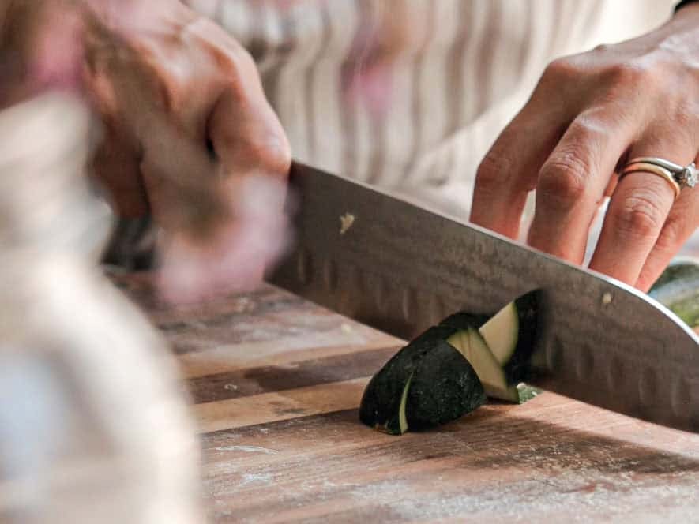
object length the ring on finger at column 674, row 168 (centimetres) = 2.3
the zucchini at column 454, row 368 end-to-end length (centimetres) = 5.9
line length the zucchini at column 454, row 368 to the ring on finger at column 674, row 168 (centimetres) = 11.5
